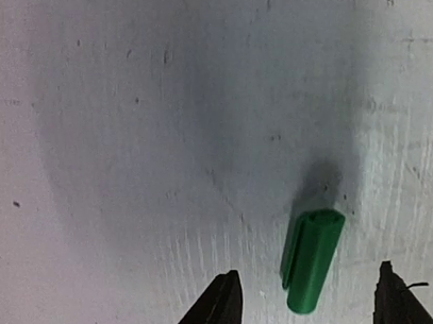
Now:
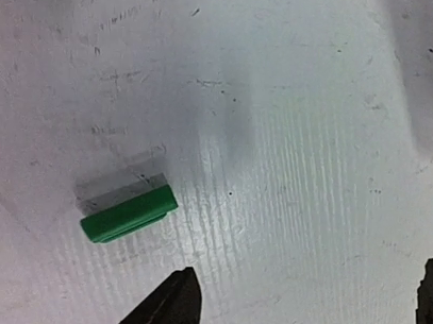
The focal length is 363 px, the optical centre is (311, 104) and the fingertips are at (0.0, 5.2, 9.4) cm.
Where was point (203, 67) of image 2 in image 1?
out of view
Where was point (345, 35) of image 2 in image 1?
out of view
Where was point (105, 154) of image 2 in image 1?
[377, 137]
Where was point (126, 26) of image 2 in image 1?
out of view
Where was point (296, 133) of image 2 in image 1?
out of view
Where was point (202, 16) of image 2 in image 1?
out of view
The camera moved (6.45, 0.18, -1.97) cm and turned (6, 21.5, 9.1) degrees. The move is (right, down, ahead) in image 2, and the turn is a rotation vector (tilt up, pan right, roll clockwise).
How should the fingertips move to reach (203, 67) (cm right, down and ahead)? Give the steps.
Same point in image 1: out of view, so can't triangulate
Depth ~ 14.9 cm
Right of the camera ~ -4.6 cm
Down from the camera ~ -1.6 cm
From the fingertips = (right, down, depth) - fingertips = (-4.6, -1.6, 14.9) - (0.0, 5.2, 9.4) = (-4.6, -6.8, 5.5) cm
Would the fingertips close on that exact spot? no
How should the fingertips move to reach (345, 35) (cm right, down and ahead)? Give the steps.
Same point in image 1: out of view, so can't triangulate
Depth ~ 18.3 cm
Right of the camera = (x - centre x) * depth / focal length = (345 - 311) * 18.3 / 363 = 1.7 cm
Down from the camera = (y - centre y) * depth / focal length = (35 - 104) * 18.3 / 363 = -3.5 cm
From the fingertips = (right, down, depth) - fingertips = (1.7, -3.5, 18.3) - (0.0, 5.2, 9.4) = (1.7, -8.7, 8.9) cm
Would the fingertips close on that exact spot? no
